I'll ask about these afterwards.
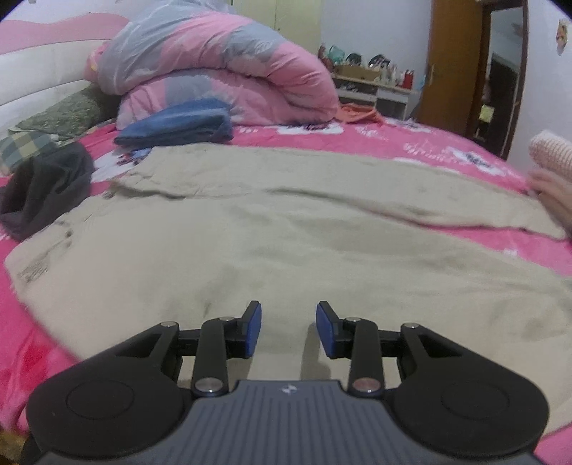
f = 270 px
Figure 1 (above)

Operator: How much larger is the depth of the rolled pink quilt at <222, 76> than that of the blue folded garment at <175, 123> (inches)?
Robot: Depth difference is 5.4 inches.
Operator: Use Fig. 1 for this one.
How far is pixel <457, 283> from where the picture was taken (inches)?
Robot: The camera is 8.7 inches from pixel <457, 283>.
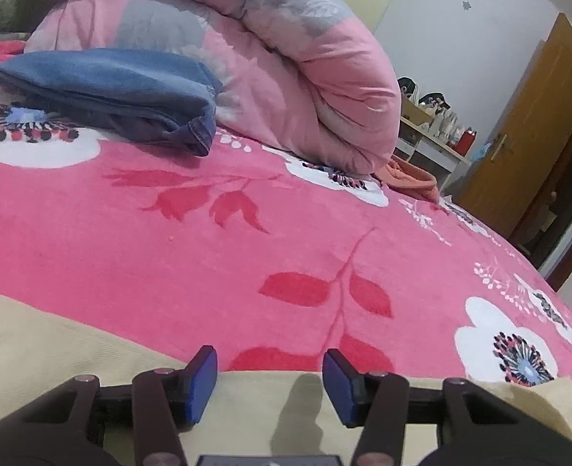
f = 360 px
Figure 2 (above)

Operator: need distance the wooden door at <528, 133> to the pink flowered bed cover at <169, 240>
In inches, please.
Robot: Best guess: 100.4 inches.
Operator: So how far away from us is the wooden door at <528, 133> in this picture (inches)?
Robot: Roughly 78.1 inches.
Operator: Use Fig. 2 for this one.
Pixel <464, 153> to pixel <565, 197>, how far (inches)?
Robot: Roughly 67.3 inches.
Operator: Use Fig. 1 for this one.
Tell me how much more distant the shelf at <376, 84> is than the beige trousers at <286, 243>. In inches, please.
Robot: Around 63.1 inches, I think.
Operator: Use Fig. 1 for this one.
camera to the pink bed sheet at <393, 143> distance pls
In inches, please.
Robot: It's 26.5 inches away.
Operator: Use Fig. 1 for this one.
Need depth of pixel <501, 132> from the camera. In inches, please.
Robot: Close to 89.2 inches.
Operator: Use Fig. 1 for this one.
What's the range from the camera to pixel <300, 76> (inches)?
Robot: Maybe 24.7 inches.
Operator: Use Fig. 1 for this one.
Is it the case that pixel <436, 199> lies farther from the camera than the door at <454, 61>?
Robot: No
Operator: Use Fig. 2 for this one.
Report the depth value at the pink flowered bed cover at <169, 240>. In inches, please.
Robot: Close to 9.4 inches.
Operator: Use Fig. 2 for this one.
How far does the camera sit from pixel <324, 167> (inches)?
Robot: Depth: 24.1 inches.
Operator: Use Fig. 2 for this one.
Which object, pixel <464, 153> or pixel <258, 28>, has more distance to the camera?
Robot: Farther: pixel <464, 153>
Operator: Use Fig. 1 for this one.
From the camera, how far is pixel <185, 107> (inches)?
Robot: 23.3 inches.
